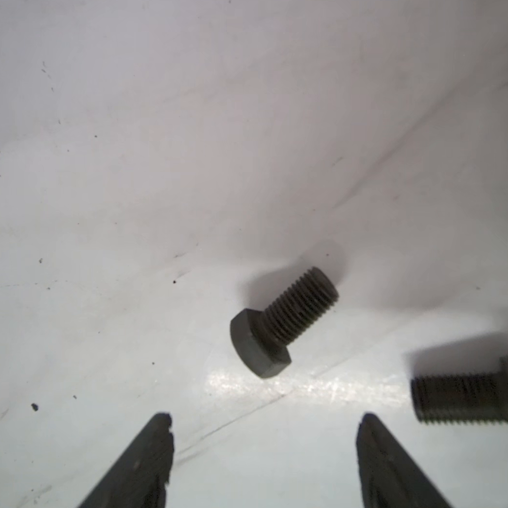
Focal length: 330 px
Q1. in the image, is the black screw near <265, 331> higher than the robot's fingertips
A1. yes

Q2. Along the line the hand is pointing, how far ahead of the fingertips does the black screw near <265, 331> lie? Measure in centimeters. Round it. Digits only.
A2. 3

